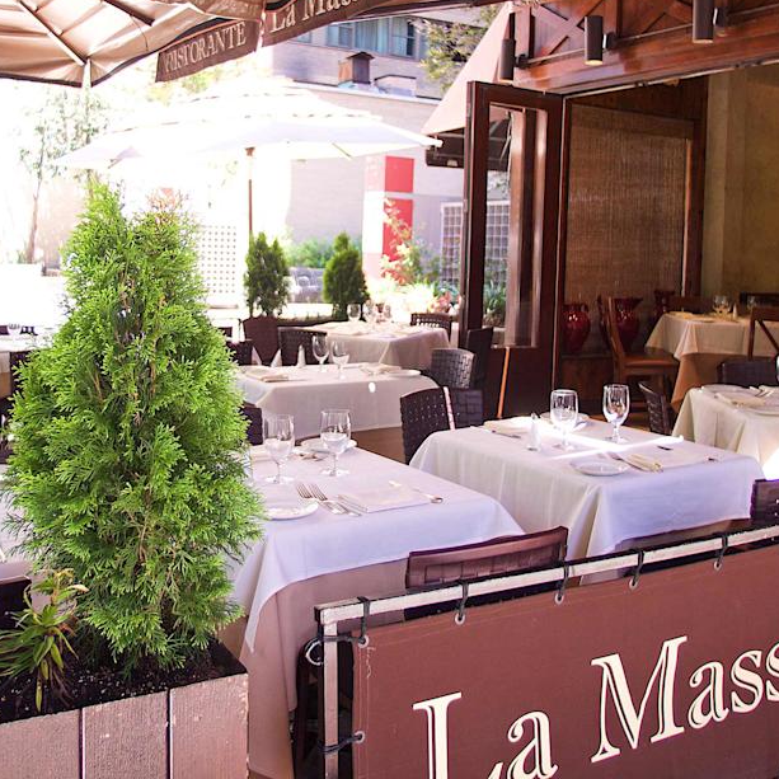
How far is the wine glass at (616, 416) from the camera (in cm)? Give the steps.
Edge pixels: (616, 383), (616, 442)
Physical size ≈ 24.3 cm
Size in pixels = 442 - 383 = 59 px
Focal length ≈ 990 px
Distance = focal length · physical size / size in pixels = 990 · 24.3 / 59 = 407.7 cm
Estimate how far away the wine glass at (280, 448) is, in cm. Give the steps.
Edge pixels: (278, 414), (280, 483)
Physical size ≈ 23.7 cm
Size in pixels = √((280 - 278)² + (483 - 414)²) = 69 px
Distance = focal length · physical size / size in pixels = 990 · 23.7 / 69 = 340.0 cm
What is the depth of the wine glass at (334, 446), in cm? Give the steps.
Edge pixels: (335, 409), (335, 475)
Physical size ≈ 23.7 cm
Size in pixels = 475 - 409 = 66 px
Distance = focal length · physical size / size in pixels = 990 · 23.7 / 66 = 355.5 cm
